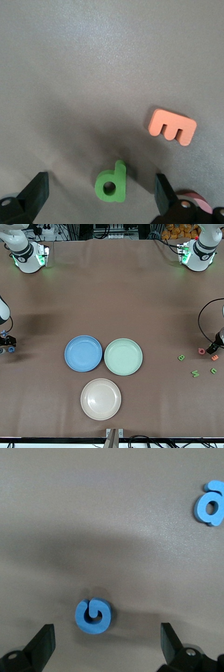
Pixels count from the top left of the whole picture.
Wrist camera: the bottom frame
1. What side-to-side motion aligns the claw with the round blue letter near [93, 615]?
1.2 centimeters left
